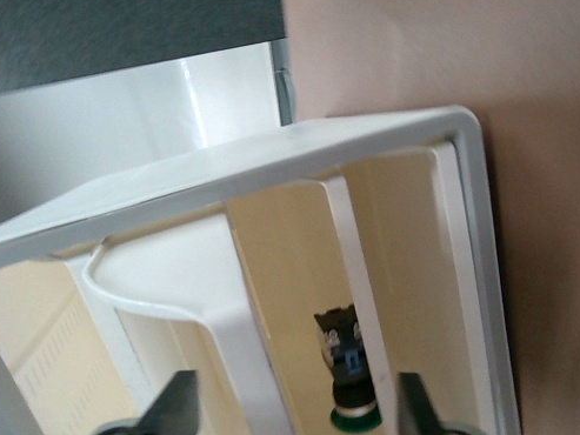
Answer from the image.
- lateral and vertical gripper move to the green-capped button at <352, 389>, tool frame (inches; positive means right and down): [1.1, 2.0]
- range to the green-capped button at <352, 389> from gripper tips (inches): 5.5
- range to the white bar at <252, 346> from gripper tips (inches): 1.1
